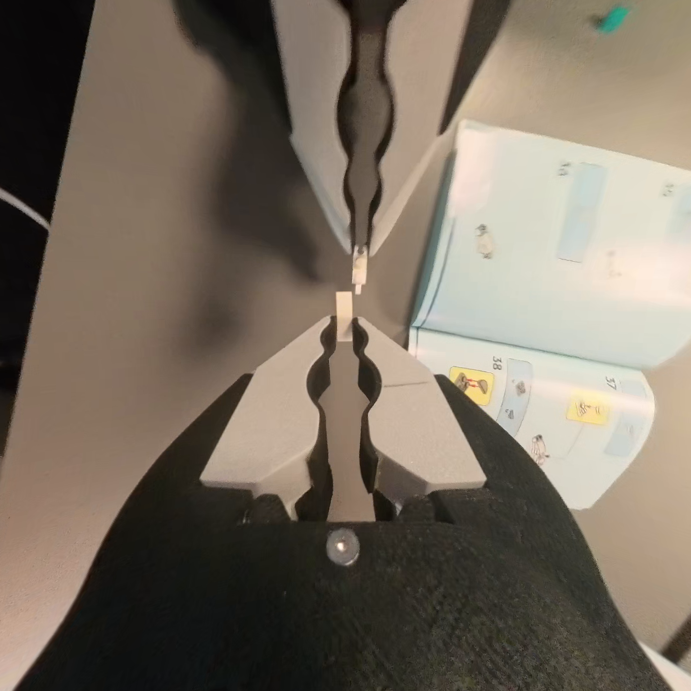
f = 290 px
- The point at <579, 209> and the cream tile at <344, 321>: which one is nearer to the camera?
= cream tile at <344, 321>
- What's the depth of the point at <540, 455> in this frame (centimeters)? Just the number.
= 20.7
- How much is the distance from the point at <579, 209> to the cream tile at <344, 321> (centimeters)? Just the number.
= 15.4
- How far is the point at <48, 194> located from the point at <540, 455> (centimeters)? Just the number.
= 36.9
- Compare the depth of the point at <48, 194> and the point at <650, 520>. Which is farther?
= point at <650, 520>
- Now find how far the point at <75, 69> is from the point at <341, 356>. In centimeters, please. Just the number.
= 23.1
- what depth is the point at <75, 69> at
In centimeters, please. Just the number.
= 16.9
